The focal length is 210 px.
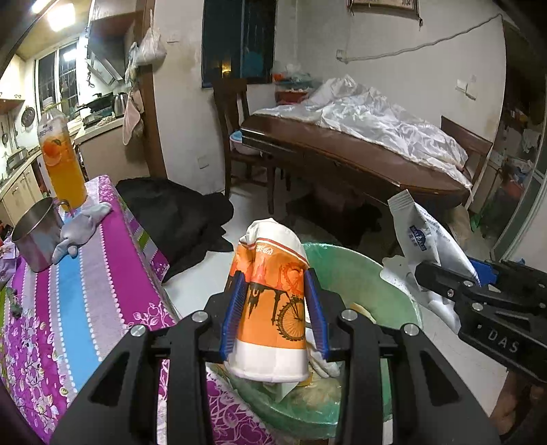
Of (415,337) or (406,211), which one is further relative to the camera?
(406,211)

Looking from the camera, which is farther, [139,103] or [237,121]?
[237,121]

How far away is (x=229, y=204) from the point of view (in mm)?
1599

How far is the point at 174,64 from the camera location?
91.9cm

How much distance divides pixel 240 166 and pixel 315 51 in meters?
1.317

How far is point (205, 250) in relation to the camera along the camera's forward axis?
48.43 inches

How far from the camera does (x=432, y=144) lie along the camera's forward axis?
699mm

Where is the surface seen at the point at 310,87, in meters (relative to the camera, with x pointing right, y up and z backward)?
(0.302, 1.210, -1.510)

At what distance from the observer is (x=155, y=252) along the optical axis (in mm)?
729

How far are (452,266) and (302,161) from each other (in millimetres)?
575

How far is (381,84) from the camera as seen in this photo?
3.959ft

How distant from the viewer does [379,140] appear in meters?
0.667

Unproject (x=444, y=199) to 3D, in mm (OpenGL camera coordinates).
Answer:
(502, 81, -468)

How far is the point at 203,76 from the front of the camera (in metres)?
1.140

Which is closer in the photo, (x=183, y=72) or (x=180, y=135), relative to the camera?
(x=183, y=72)

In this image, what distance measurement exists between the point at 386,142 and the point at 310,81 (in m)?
1.259

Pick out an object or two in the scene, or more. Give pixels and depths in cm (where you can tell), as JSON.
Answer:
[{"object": "purple floral cloth", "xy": [68, 291]}, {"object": "grey glove", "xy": [82, 226]}, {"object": "orange drink bottle", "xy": [62, 161]}, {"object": "white sheet", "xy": [380, 124], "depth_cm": 70.6}, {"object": "green trash bin", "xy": [359, 274], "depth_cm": 30.4}, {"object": "steel pot", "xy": [34, 236]}]

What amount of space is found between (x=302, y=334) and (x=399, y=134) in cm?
94.2
